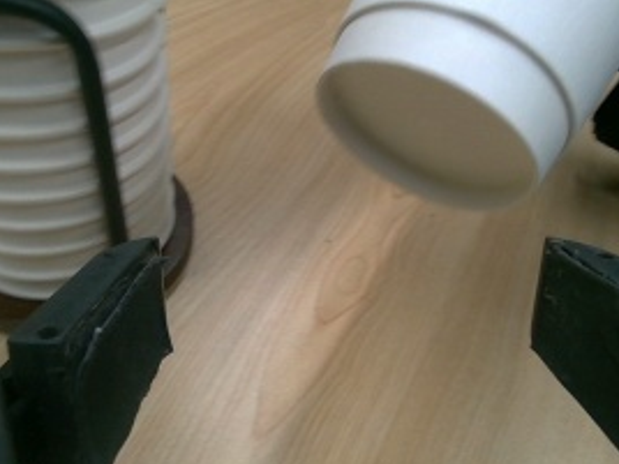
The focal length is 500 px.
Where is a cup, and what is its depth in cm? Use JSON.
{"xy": [483, 45], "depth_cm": 9.7}
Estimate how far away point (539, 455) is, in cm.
19.1
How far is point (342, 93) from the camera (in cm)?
12.1
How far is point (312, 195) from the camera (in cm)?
27.1
